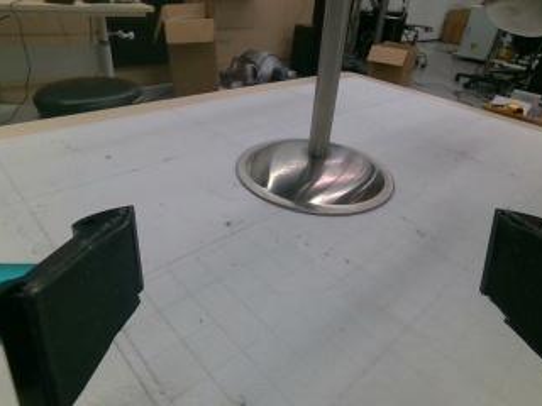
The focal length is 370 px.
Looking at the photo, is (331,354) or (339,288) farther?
(339,288)

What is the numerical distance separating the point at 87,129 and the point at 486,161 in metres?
0.46

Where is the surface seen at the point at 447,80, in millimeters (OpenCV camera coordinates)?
(1616, -1119, 3319)

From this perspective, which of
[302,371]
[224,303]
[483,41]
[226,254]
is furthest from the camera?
[483,41]

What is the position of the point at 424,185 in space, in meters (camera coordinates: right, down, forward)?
(0.152, -0.018, 0.362)

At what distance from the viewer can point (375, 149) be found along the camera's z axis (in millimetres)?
432

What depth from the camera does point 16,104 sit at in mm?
1863

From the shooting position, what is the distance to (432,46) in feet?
13.32

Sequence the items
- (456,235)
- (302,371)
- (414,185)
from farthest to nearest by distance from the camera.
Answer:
(414,185)
(456,235)
(302,371)

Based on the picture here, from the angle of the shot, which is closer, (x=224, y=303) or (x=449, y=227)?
(x=224, y=303)

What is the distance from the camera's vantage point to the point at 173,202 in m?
0.30

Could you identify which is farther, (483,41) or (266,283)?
(483,41)

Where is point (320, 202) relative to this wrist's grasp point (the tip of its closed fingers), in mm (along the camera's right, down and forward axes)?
(31, -8, 191)

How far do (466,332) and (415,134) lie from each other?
1.129 ft

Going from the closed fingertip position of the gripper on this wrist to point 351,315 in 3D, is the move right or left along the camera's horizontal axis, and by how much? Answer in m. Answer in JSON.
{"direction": "right", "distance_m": 0.035}

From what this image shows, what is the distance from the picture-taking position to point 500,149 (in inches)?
18.52

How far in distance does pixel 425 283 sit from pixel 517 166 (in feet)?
0.93

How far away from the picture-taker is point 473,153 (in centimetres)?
45.5

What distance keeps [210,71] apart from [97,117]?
5.705ft

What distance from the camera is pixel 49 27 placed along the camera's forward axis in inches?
70.46

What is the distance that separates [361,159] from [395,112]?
242 millimetres

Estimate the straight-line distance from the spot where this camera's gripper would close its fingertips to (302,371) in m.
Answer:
0.10

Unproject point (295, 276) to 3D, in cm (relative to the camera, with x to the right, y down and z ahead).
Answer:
(1.6, 4.7, 23.4)

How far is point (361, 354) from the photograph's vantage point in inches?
7.39

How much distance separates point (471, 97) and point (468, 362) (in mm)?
3326

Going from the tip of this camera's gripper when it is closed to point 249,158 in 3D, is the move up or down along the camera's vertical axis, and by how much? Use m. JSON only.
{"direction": "up", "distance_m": 0.051}

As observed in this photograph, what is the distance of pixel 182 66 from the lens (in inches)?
78.96
